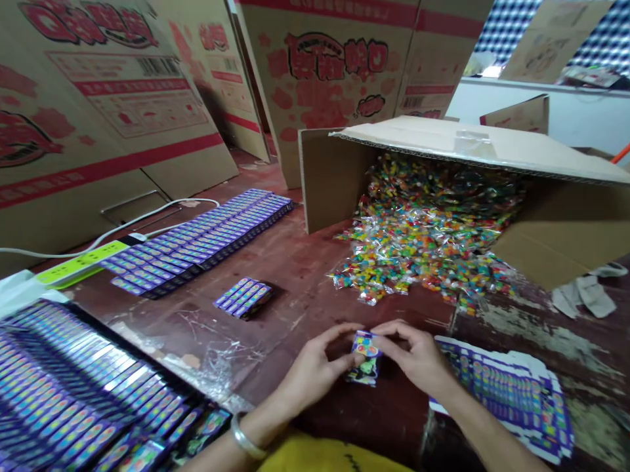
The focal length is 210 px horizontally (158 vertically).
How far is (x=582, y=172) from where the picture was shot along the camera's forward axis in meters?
0.188

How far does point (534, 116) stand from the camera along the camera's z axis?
1377 mm

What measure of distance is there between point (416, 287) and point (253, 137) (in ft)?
3.368

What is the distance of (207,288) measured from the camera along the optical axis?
1.698 ft

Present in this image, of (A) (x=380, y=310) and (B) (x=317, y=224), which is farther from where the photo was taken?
(B) (x=317, y=224)

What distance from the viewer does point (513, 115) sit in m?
1.558

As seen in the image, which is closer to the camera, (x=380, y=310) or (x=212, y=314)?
(x=380, y=310)

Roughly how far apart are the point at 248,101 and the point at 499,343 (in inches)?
47.21

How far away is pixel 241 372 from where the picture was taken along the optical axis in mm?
378

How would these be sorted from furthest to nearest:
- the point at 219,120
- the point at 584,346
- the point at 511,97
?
the point at 511,97 → the point at 219,120 → the point at 584,346

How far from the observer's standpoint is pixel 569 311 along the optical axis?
36.3 cm

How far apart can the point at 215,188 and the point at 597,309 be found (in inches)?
48.17

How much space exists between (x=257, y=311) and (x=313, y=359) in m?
0.207

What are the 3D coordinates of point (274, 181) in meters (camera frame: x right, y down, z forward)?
(-0.152, -0.291, 0.882)

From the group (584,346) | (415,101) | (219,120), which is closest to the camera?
(584,346)

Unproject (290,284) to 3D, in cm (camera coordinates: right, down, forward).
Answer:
(-5.1, 15.0, 50.1)

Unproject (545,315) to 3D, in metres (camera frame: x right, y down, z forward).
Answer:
(0.513, 0.240, 0.368)

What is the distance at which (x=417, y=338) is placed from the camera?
27.2 centimetres

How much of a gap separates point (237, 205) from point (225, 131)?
2.542ft

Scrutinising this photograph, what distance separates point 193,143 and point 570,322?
3.967 ft

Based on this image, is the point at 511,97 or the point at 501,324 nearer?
the point at 501,324

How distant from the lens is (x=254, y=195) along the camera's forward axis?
2.420ft

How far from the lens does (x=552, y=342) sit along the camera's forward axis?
0.329 meters
